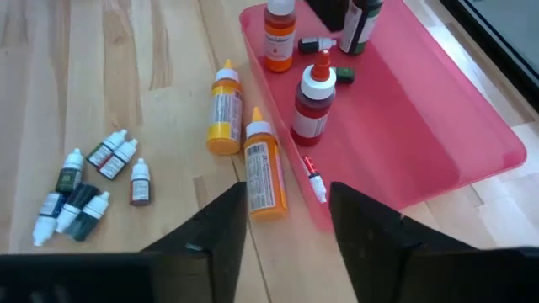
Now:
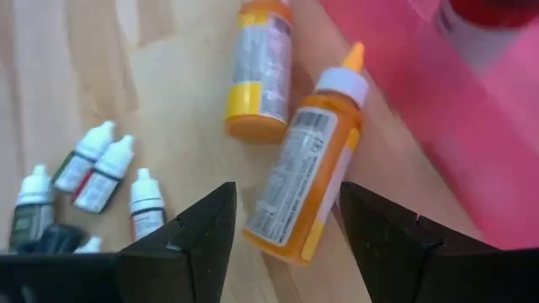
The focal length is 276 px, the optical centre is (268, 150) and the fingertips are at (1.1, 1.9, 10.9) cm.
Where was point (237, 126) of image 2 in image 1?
[216, 144]
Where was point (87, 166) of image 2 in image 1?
[109, 152]
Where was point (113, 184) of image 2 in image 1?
[122, 164]
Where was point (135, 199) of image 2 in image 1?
[134, 173]
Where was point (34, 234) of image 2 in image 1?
[71, 185]
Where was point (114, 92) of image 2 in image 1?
[129, 113]
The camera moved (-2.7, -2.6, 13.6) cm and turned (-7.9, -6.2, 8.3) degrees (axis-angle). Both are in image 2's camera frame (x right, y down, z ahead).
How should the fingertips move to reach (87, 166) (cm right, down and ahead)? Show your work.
Match in image 1: (109, 152)
Lens distortion: small
With the camera's turn undone = (109, 152) rotated by (7.9, 6.2, -8.3) degrees = (145, 135)
Disparity in x = 145 - 87 = 58 px
Pixels from centre = 145 - 268 = -123 px
Depth = (focal length × move right - pixels from centre × move ahead) / disparity = (276 × (-2.7) - (-123) × 13.6) / 58 = (-745.2 - (-1672.8)) / 58 = 927.6 / 58 = 16.0 cm
Right of the camera ≈ -10.7 cm
Down from the camera ≈ 0.9 cm
From the fingertips = (right, down, depth) - fingertips = (-10.7, 0.9, 16.0) - (1.1, 1.9, 10.9) = (-11.8, -1.0, 5.1) cm
Between the fingers? no
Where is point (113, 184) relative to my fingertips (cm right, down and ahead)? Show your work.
Match in image 1: (122, 164)
Lens distortion: small
With the camera's turn undone = (122, 164) rotated by (7.9, 6.2, -8.3) degrees = (159, 144)
Disparity in x = 159 - 113 = 46 px
Pixels from centre = 159 - 268 = -109 px
Depth = (focal length × move right - pixels from centre × move ahead) / disparity = (276 × (-2.7) - (-109) × 13.6) / 46 = (-745.2 - (-1482.4)) / 46 = 737.2 / 46 = 16.0 cm
Right of the camera = (x - centre x) × depth / focal length = (113 - 268) × 16.0 / 276 = -9.0 cm
Down from the camera = (y - centre y) × depth / focal length = (184 - 150) × 16.0 / 276 = 2.0 cm
From the fingertips = (right, down, depth) - fingertips = (-9.0, 2.0, 16.0) - (1.1, 1.9, 10.9) = (-10.1, 0.1, 5.1) cm
Between the fingers? no
